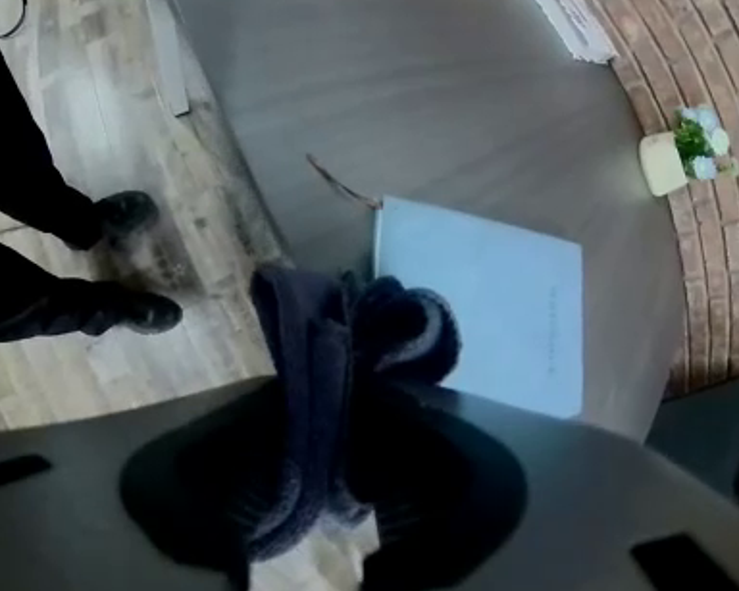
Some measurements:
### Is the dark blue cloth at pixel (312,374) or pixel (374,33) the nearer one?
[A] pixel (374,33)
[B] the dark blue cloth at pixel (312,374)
[B] the dark blue cloth at pixel (312,374)

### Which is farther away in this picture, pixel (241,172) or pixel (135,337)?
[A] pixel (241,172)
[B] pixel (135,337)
[B] pixel (135,337)

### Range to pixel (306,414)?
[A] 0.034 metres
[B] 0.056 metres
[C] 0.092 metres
[C] 0.092 metres

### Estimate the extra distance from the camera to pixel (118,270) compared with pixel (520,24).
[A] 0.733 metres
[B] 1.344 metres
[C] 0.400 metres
[C] 0.400 metres

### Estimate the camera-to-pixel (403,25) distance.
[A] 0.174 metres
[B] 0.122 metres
[A] 0.174 metres

